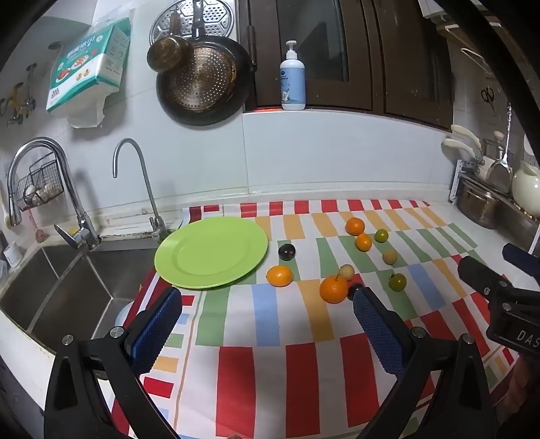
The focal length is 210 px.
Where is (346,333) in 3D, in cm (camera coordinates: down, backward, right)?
(13.2, -22.8, 10.1)

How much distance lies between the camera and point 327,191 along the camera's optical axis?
20.67 inches

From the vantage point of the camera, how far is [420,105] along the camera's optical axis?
0.456m

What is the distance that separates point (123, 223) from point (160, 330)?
60.2cm

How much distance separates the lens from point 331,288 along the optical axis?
264mm

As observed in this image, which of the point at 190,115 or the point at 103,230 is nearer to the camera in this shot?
the point at 190,115

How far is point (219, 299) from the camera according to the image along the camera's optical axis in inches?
11.56

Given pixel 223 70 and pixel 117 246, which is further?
pixel 117 246

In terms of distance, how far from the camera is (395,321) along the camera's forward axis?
70 millimetres

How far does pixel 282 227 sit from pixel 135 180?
1.402 ft

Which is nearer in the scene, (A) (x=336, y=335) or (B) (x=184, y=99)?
(A) (x=336, y=335)

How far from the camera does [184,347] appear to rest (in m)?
0.220

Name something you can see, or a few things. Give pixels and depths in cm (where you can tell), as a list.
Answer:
- empty green plate (211, 252): 38.9 cm
- steel sink (50, 290)
- striped cloth (270, 337): 23.4 cm

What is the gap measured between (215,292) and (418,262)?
1.231 ft

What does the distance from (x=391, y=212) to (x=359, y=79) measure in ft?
1.294

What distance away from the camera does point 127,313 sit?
26.2cm

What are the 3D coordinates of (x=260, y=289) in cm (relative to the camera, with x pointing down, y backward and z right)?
(9.1, -30.9, -1.1)

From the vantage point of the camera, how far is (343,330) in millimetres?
232
